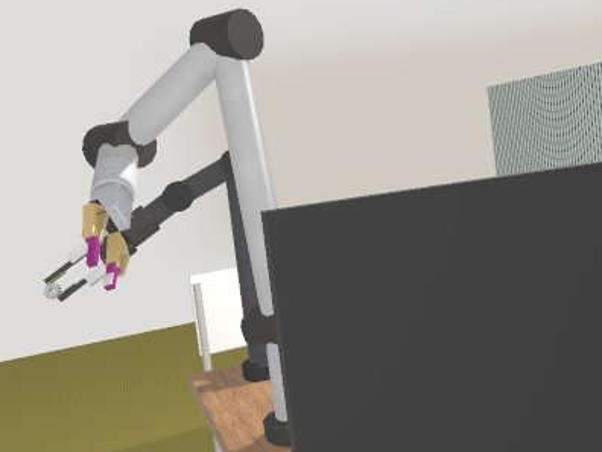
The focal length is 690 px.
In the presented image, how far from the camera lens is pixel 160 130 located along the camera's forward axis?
45.16 inches

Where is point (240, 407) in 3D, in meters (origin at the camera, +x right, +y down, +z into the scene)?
(-0.113, 0.349, 1.385)

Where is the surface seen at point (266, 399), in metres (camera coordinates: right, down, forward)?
(-0.065, 0.341, 1.403)

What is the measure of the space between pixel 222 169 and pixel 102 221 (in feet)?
1.673

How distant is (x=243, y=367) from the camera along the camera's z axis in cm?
153.2

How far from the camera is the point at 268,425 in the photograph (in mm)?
1183

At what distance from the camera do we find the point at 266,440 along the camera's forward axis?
3.915 ft

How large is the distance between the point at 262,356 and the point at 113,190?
0.624m

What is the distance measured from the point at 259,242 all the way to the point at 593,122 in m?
0.810

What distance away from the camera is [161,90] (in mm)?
1114

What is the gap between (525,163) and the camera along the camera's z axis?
67.38 inches

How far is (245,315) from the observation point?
5.011 ft

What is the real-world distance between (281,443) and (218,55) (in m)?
0.634

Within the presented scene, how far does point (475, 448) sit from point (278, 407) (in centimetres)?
52.6

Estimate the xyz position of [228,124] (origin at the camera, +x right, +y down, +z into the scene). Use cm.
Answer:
(-11.3, -16.3, 111.2)

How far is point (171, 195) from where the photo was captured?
1.490 m

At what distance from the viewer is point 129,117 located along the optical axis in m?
1.132
